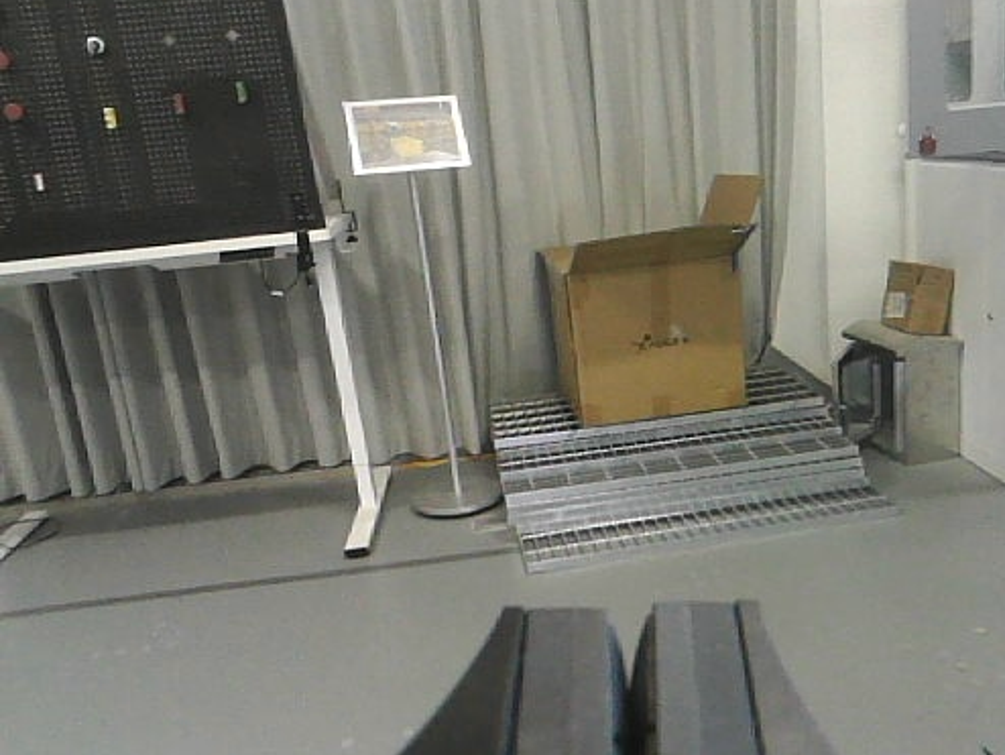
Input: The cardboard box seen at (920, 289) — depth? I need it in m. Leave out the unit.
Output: 2.866
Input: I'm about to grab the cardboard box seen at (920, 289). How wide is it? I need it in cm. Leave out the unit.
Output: 19.6
